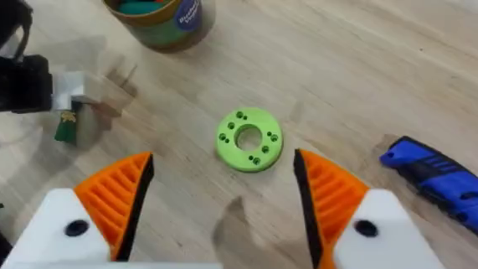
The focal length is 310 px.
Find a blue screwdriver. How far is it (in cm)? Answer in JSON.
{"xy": [433, 171], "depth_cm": 33.7}
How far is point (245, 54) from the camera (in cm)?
46.4
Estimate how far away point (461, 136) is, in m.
0.373
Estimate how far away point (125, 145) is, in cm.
46.7
